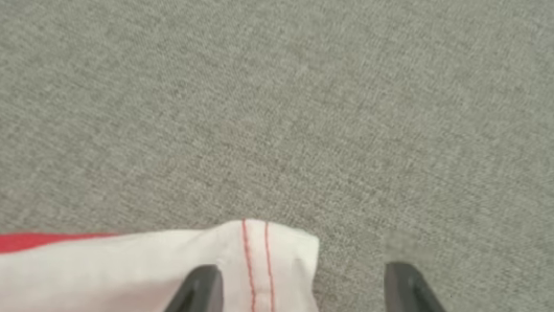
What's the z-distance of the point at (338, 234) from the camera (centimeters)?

14.1 centimeters

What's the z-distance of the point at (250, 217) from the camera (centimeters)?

14.0 centimeters

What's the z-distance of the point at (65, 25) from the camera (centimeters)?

16.9 centimeters

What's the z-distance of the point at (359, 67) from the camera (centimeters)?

17.6 centimeters

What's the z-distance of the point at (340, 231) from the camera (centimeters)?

14.1 centimeters

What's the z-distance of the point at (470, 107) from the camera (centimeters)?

17.3 centimeters

